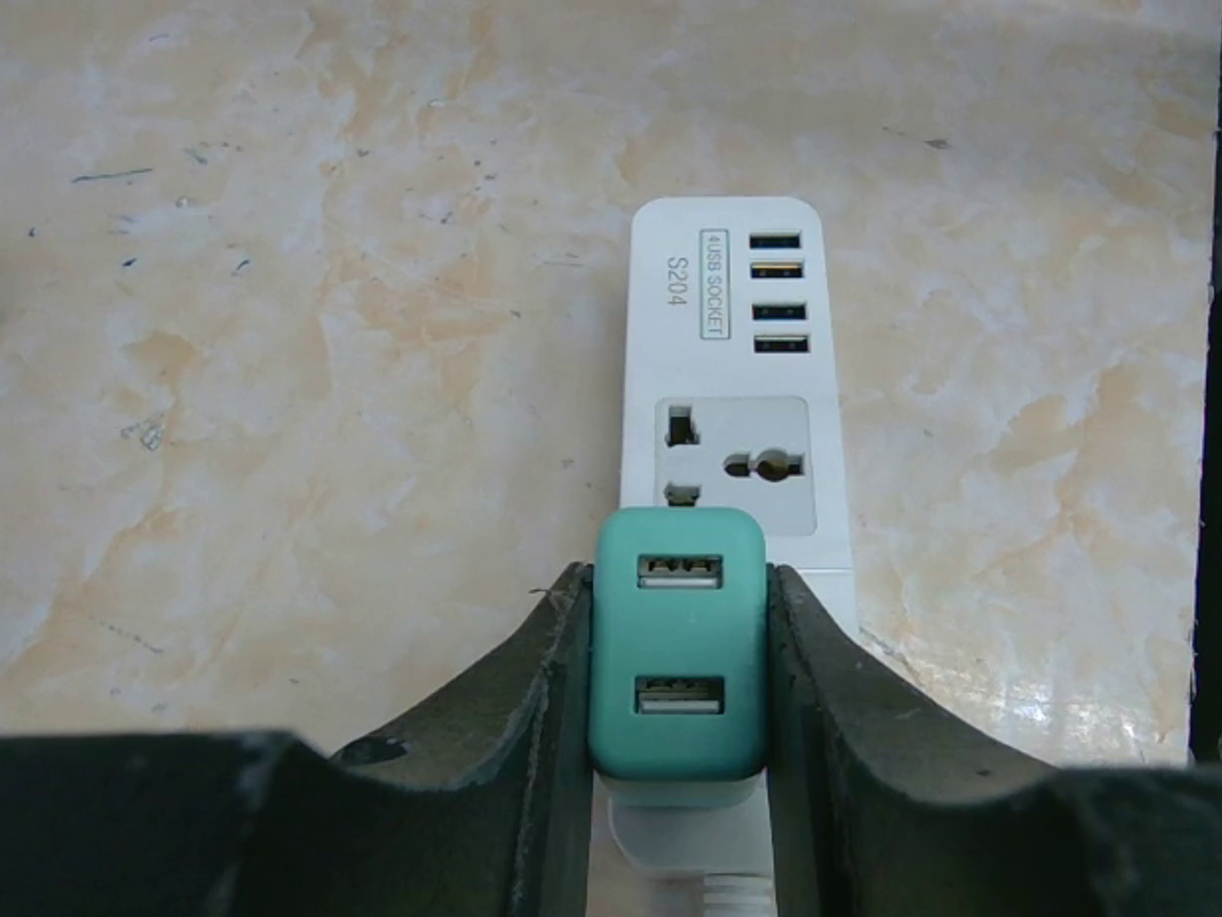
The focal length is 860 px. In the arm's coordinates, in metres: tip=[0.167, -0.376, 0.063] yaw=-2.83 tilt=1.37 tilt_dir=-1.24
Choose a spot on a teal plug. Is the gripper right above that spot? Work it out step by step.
Teal plug: at (677, 719)
Going straight down, the gripper lands at: (682, 587)
Offset right in the image: about 0.000 m
Offset up in the image: about -0.028 m
Image right, in the arm's axes = (cos(yaw), sin(yaw)) = (cos(-2.83), sin(-2.83)) = (-0.952, -0.307)
Image up, in the arm's axes = (-sin(yaw), cos(yaw)) = (0.307, -0.952)
Move = offset right * image right + offset up * image up = 0.000 * (-0.952, -0.307) + (-0.028) * (0.307, -0.952) = (-0.009, 0.027) m
Goal = tip + move = (0.167, -0.376) + (-0.009, 0.027) = (0.158, -0.349) m
Length of the move = sqrt((-0.009)^2 + 0.027^2) = 0.028 m
Lined up (within 0.02 m)? 0.028 >= 0.02, so no
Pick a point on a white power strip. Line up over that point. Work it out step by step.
White power strip: at (729, 405)
Going straight down, the gripper lands at: (682, 587)
Offset right in the image: about 0.009 m
Offset up in the image: about 0.051 m
Image right, in the arm's axes = (cos(yaw), sin(yaw)) = (cos(-2.83), sin(-2.83)) = (-0.952, -0.307)
Image up, in the arm's axes = (-sin(yaw), cos(yaw)) = (0.307, -0.952)
Move = offset right * image right + offset up * image up = 0.009 * (-0.952, -0.307) + 0.051 * (0.307, -0.952) = (0.007, -0.051) m
Goal = tip + move = (0.167, -0.376) + (0.007, -0.051) = (0.174, -0.427) m
Length of the move = sqrt(0.007^2 + (-0.051)^2) = 0.051 m
Lined up before the move (within 0.02 m)? 0.051 >= 0.02, so no
